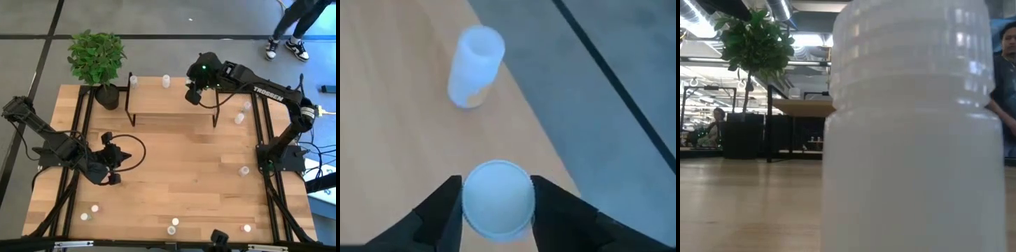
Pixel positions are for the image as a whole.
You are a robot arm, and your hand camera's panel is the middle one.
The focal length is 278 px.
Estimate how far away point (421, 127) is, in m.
0.217
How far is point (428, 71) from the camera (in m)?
0.238
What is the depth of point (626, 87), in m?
1.661
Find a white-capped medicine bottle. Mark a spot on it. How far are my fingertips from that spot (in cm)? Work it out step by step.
Where the fingertips would meet: at (498, 191), depth ≈ 10.9 cm
White-capped medicine bottle: at (496, 200), depth ≈ 9.5 cm
Forward = object depth − fingertip depth = 9.5 − 10.9 = -1.4 cm
Right of the fingertips ≈ -0.2 cm
Down from the fingertips ≈ 0.0 cm
Straight-line distance = √(forward² + right² + down²) = √((-1.4)² + (-0.2)² + 0.0²) = 1.4 cm
